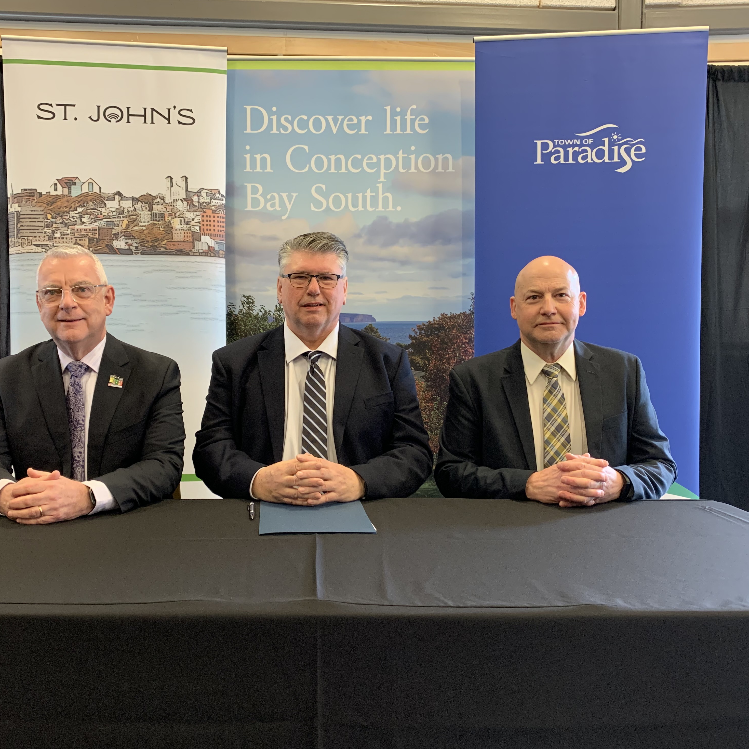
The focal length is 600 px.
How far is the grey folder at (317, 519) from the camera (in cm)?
137.3
